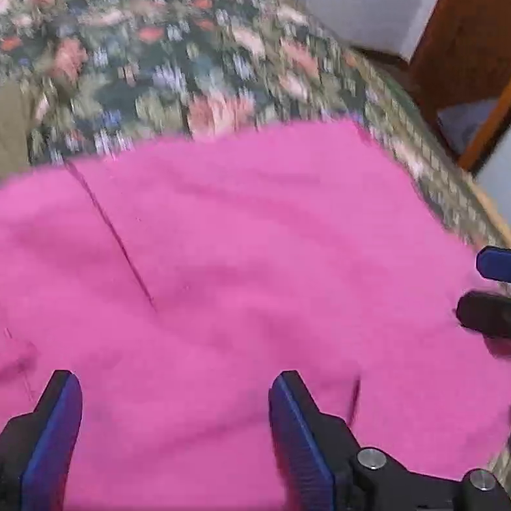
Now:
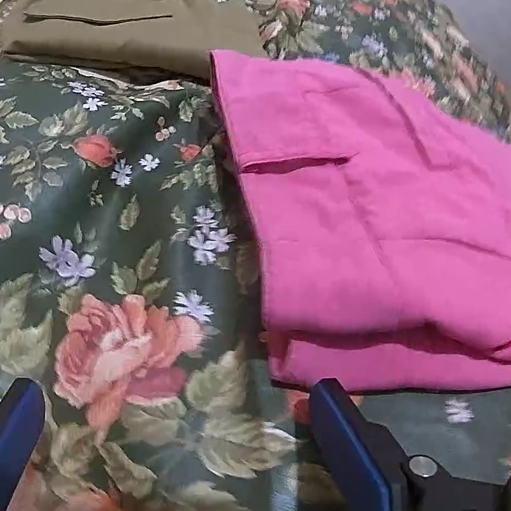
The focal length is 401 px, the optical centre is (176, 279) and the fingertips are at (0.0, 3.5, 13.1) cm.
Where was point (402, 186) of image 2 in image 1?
[114, 368]
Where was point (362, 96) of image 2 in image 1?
[61, 227]
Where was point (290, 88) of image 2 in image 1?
out of view
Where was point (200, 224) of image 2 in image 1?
out of view
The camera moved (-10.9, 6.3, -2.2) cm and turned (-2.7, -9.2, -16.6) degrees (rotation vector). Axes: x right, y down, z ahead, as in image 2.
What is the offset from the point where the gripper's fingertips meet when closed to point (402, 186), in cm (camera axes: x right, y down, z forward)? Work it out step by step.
Match in image 1: (114, 368)
Lens distortion: too large to triangulate
Depth ≈ 15.4 cm
Right of the camera ≈ 10.0 cm
Down from the camera ≈ -4.1 cm
Offset = (right, down, depth) − fingertips = (10.0, -4.1, 15.4) − (0.0, 3.5, 13.1) = (10.0, -7.6, 2.3) cm
Between the fingers? no
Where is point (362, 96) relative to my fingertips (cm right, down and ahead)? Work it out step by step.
Match in image 1: (61, 227)
Lens distortion: too large to triangulate
Depth ≈ 18.5 cm
Right of the camera ≈ 10.1 cm
Down from the camera ≈ -10.0 cm
Offset = (right, down, depth) − fingertips = (10.1, -10.0, 18.5) − (0.0, 3.5, 13.1) = (10.1, -13.5, 5.4) cm
Between the fingers? no
